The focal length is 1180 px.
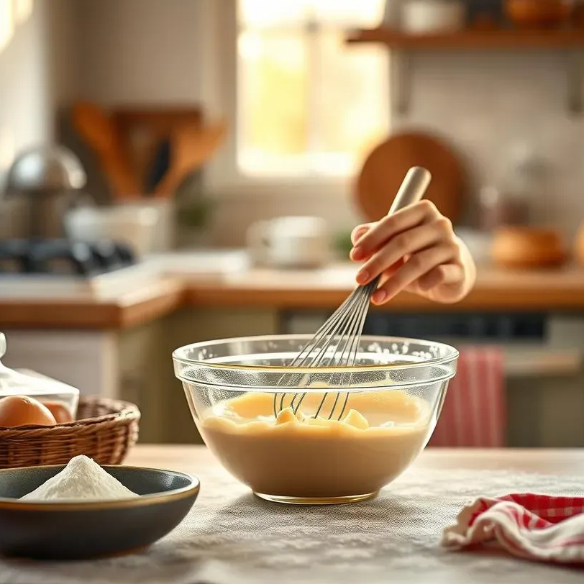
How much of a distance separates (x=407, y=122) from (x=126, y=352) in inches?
60.5

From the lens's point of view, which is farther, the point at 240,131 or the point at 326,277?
the point at 240,131

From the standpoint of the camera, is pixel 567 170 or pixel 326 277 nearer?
pixel 326 277

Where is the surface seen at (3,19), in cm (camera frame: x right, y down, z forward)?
(-75, -71, 306)

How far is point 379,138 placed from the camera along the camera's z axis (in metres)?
3.61

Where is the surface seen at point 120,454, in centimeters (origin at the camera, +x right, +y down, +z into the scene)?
(-16, 15, 112)

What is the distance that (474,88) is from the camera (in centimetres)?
361

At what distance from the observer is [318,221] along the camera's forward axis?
3560mm

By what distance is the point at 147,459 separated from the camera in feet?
4.23

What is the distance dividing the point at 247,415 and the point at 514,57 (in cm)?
273

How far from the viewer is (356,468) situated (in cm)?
103

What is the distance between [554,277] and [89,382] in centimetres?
125

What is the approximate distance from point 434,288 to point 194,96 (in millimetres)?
2361

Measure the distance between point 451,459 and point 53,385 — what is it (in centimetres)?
44

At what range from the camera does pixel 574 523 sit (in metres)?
0.88

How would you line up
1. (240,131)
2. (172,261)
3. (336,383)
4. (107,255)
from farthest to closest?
(240,131) > (172,261) > (107,255) > (336,383)

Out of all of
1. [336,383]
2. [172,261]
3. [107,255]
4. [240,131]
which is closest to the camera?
[336,383]

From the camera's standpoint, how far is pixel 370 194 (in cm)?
357

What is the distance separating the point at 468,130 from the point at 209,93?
81cm

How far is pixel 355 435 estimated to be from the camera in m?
1.02

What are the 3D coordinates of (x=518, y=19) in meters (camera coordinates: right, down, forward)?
(0.64, -0.77, 3.34)

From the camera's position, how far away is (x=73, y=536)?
2.80ft
